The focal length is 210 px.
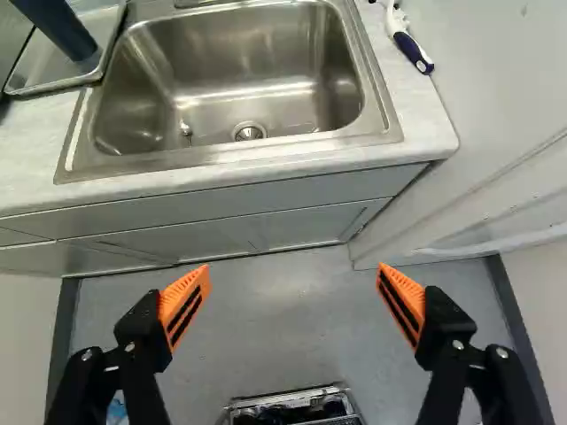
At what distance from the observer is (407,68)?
1.387ft

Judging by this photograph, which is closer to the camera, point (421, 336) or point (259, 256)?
point (421, 336)

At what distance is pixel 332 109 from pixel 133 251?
0.82m

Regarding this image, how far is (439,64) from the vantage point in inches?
15.19

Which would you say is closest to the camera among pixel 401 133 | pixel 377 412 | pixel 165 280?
pixel 401 133

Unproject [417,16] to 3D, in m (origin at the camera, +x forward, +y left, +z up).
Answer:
(0.425, -0.263, 0.424)

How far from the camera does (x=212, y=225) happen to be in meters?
0.59

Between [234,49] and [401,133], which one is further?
[234,49]

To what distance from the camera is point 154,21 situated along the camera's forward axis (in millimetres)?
508

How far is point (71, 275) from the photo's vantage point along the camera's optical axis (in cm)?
105.0

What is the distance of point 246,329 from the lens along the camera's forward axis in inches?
42.52

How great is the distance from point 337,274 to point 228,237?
675mm

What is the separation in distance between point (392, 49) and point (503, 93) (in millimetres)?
260

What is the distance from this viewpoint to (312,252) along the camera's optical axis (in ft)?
3.92

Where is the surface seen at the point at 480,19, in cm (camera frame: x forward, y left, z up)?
(29.2, -27.7, 29.5)

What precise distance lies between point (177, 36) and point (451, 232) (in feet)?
2.64

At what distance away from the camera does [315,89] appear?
668 mm
